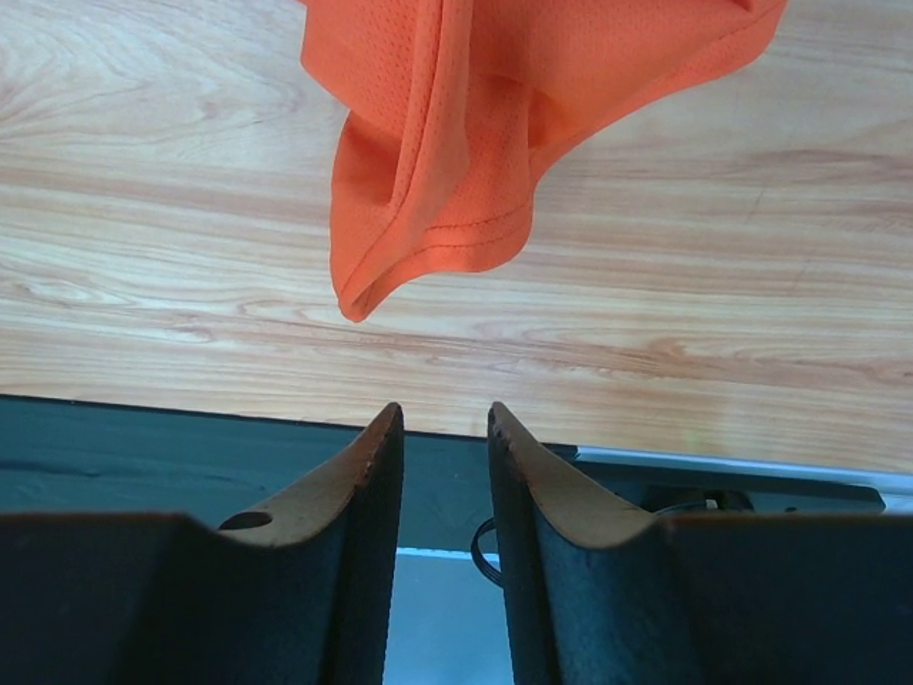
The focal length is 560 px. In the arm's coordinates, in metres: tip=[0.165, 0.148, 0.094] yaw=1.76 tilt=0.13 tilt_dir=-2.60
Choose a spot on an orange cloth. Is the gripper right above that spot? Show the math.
Orange cloth: at (445, 196)
Where the gripper would land: (457, 249)
Error right in the image: about 0.001 m
Error up in the image: about 0.057 m
Image right, in the arm's axes = (cos(yaw), sin(yaw)) = (cos(1.76), sin(1.76)) = (-0.188, 0.982)
Image up, in the arm's axes = (-sin(yaw), cos(yaw)) = (-0.982, -0.188)
Move = error right * image right + error up * image up = 0.001 * (-0.188, 0.982) + 0.057 * (-0.982, -0.188) = (-0.056, -0.010) m
Target = tip + move = (0.165, 0.148) + (-0.056, -0.010) = (0.109, 0.138) m
Length of the move = sqrt((-0.056)^2 + (-0.010)^2) = 0.057 m
Lined up (within 0.02 m)? 0.057 >= 0.02, so no
